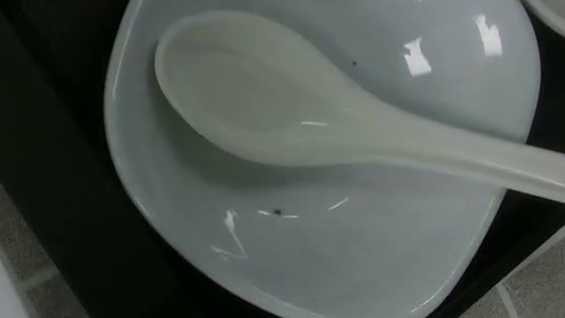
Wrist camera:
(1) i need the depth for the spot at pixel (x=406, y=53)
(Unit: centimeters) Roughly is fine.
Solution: Approximately 31 centimeters
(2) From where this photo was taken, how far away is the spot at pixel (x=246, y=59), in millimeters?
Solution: Approximately 283 millimeters
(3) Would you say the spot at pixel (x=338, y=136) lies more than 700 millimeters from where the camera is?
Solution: No
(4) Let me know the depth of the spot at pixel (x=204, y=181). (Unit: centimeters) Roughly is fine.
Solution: Approximately 28 centimeters
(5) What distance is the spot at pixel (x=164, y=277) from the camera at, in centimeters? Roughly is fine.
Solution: Approximately 26 centimeters
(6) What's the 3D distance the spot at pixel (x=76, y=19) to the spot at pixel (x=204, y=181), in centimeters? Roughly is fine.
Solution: Approximately 6 centimeters
